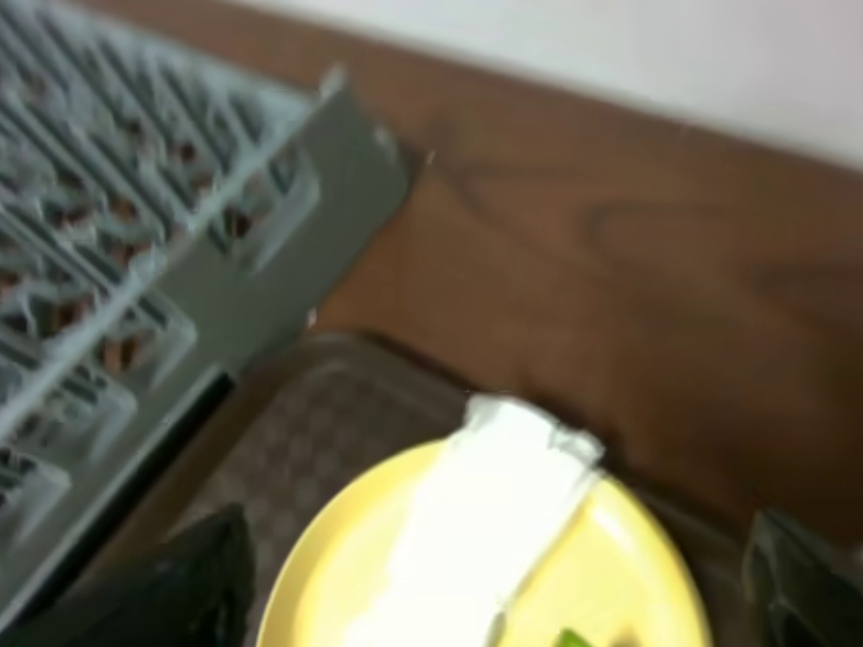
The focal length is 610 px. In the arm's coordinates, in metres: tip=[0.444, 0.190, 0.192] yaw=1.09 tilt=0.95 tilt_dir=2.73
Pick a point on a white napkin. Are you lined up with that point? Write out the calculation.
White napkin: at (473, 529)
Where the gripper would land if lowered vertically: (537, 640)
Gap right in the image ≈ -0.026 m
Gap up in the image ≈ 0.043 m
Image right, in the arm's axes = (cos(yaw), sin(yaw)) = (cos(1.09), sin(1.09)) = (0.462, 0.887)
Image up, in the arm's axes = (-sin(yaw), cos(yaw)) = (-0.887, 0.462)
Move = gap right × image right + gap up × image up = -0.026 × (0.462, 0.887) + 0.043 × (-0.887, 0.462) = (-0.050, -0.003) m
New position = tip + move = (0.444, 0.190) + (-0.050, -0.003) = (0.394, 0.187) m
Distance to move = √((-0.050)² + (-0.003)²) = 0.050 m
Lined up (within 0.02 m)? 0.050 ≥ 0.02, so no
